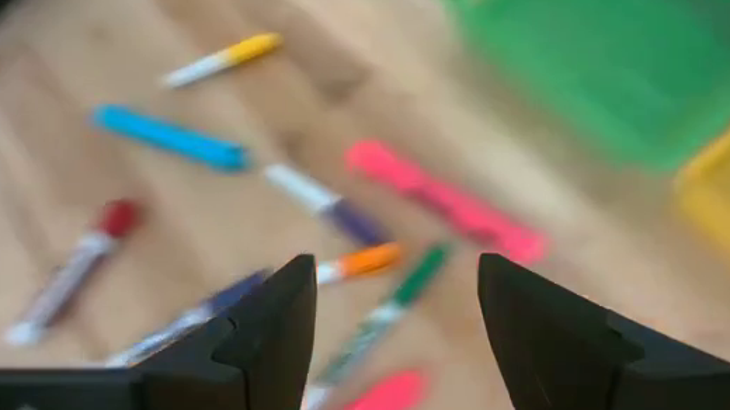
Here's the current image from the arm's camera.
Q: Please tell me the depth of pixel (x=44, y=280) as seen from the camera. (in centimeters)
A: 32.6
Q: Distance from camera to pixel (x=180, y=267): does it exceed 60 centimetres?
A: nope
Q: How far does the camera sit from pixel (x=103, y=323) in centimeters?
A: 30.9
Q: How far back from the lens is pixel (x=553, y=108) in centimeters?
A: 25.5
Q: What's the range from the camera to pixel (x=358, y=131) in centimeters?
A: 29.0
Q: What's the depth of pixel (x=441, y=21) in this frame in centimeters?
A: 29.0
Q: Camera distance of pixel (x=579, y=54) in centimeters?
A: 26.4
Q: need distance pixel (x=553, y=108) to pixel (x=44, y=280)
(in centimeters)
A: 36.4
